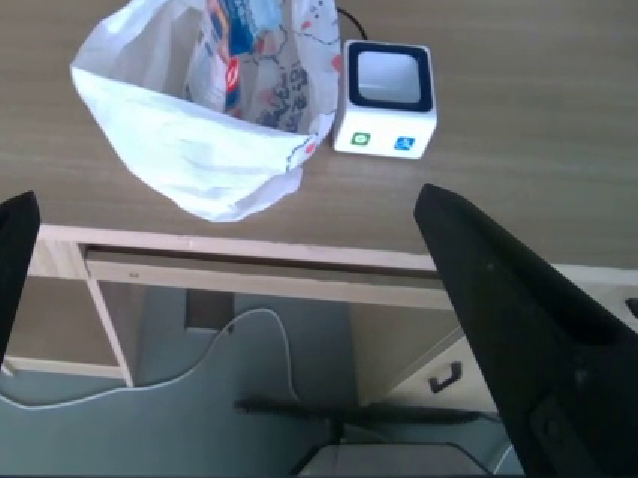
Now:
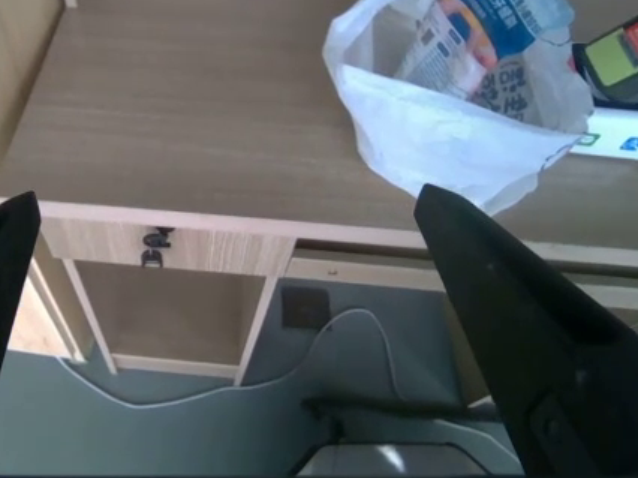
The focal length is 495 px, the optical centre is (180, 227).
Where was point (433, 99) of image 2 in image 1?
[156, 100]
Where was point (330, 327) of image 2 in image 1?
[231, 327]
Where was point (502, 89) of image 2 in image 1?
[292, 88]
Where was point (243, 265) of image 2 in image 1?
[46, 269]
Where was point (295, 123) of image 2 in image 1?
[82, 125]
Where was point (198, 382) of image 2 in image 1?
[93, 383]
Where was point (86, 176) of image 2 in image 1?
out of view
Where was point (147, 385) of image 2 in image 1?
[42, 386]
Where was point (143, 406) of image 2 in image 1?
[35, 407]
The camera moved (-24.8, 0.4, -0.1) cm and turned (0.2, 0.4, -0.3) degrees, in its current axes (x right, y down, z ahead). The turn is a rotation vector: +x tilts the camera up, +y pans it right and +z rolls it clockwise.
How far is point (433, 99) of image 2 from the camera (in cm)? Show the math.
Match in image 1: (156, 100)
Lens distortion: small
Without the rotation = (156, 100) rotated by (-0.2, -0.4, 0.3) degrees = (153, 102)
Disparity in x = 153 - 433 = -280 px
Pixels from centre = 153 - 180 = -27 px
Depth = (focal length * move right - pixels from centre * move ahead) / disparity = (495 * (-24.8) - (-27) * (-0.1)) / (-280) = (-12276 - 2.7) / (-280) = -12278.7 / (-280) = 43.9 cm
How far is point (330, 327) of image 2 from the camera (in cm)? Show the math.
Match in image 1: (231, 327)
Lens distortion: small
Without the rotation = (231, 327) rotated by (-0.2, -0.4, 0.3) degrees = (227, 329)
Disparity in x = 227 - 330 = -103 px
Pixels from centre = 227 - 180 = 47 px
Depth = (focal length * move right - pixels from centre * move ahead) / disparity = (495 * (-24.8) - 47 * (-0.1)) / (-103) = (-12276 - (-4.7)) / (-103) = -12271.3 / (-103) = 119.1 cm
